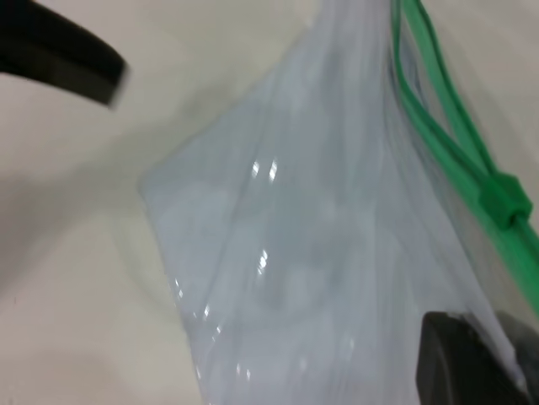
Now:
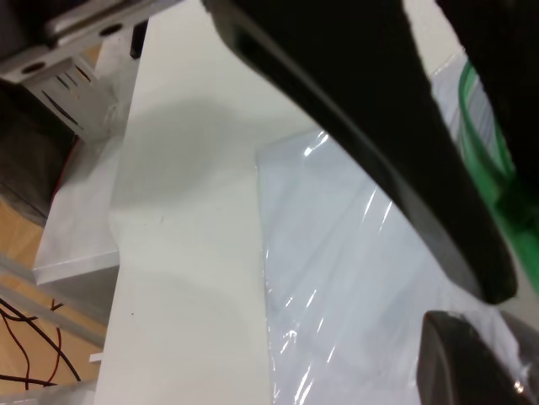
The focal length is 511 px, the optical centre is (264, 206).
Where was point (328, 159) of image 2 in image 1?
[148, 186]
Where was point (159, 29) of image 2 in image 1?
out of view
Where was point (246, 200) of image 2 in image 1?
[87, 251]
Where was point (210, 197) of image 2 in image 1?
[55, 260]
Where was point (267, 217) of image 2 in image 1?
[109, 259]
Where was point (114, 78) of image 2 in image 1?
out of view
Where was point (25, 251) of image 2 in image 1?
out of view
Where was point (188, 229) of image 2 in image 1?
[42, 298]
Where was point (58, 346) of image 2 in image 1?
out of view
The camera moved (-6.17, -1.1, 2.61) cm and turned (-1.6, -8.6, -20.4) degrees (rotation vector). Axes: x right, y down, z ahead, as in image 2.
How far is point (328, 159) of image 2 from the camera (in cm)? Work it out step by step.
In image 1: (148, 186)
Lens distortion: small
Without the rotation = (148, 186) rotated by (1.6, 8.6, 20.4) degrees = (241, 147)
Parallax in x = 241 − 328 = -87 px
Pixels from centre = 241 − 264 = -23 px
Depth = (focal length × move right − pixels from centre × move ahead) ÷ parallax = (511 × (-6.17) − (-23) × 2.61) ÷ (-87) = (-3152.87 − (-60.03)) ÷ (-87) = -3092.84 ÷ (-87) = 35.5 cm
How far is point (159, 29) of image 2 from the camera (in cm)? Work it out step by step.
In image 1: out of view, so can't triangulate
Depth ≈ 54.1 cm
